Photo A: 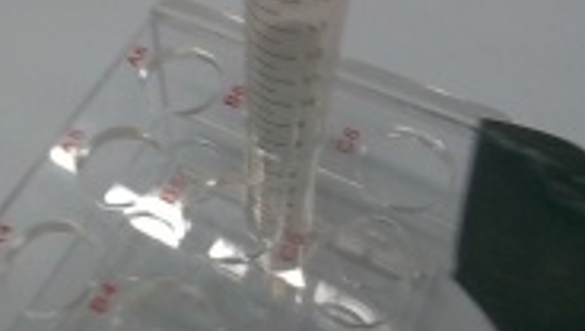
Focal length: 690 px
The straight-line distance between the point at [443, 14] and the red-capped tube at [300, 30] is 15.8cm.
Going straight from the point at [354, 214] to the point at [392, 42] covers 7.4cm.
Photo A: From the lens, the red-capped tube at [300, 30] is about 10.7cm away.
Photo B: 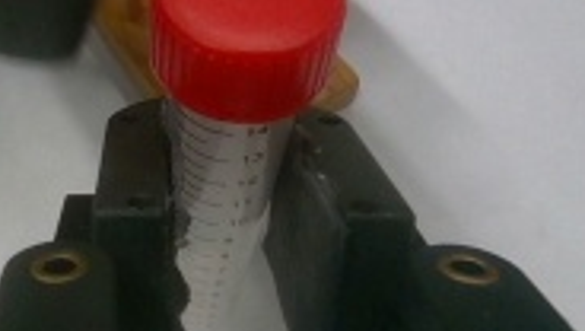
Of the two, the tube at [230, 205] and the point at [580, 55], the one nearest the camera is the tube at [230, 205].
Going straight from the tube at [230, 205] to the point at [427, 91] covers 20.1cm.
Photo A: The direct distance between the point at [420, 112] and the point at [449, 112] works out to 0.8cm.
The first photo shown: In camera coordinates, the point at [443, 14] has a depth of 25.3cm.
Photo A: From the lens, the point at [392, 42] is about 24.5cm away.
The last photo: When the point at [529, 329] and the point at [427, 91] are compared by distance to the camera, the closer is the point at [529, 329].
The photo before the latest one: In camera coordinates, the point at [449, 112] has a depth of 22.9cm.
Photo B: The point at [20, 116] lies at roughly 25.2cm from the camera.
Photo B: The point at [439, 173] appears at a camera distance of 26.1cm.
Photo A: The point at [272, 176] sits 13.9cm from the camera.
